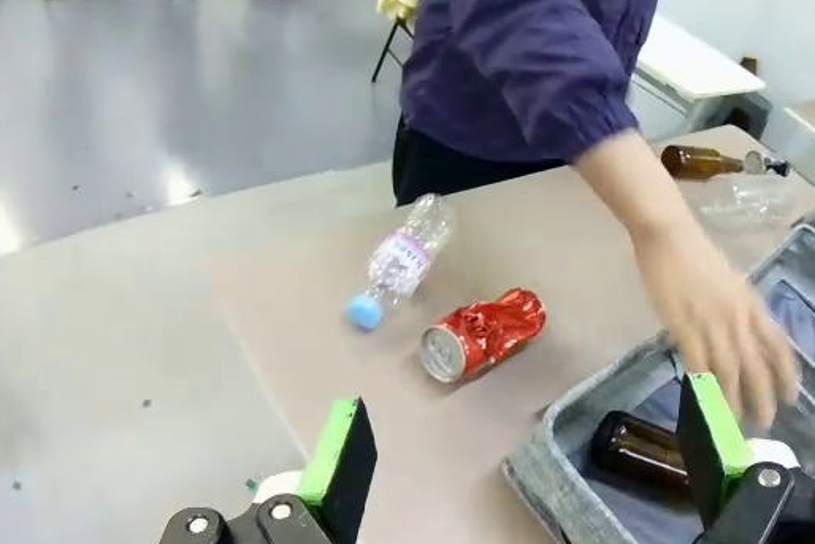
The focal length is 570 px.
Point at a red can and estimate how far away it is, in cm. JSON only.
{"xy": [481, 333], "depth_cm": 50.7}
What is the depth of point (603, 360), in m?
0.58
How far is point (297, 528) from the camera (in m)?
0.09
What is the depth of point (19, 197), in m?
1.70
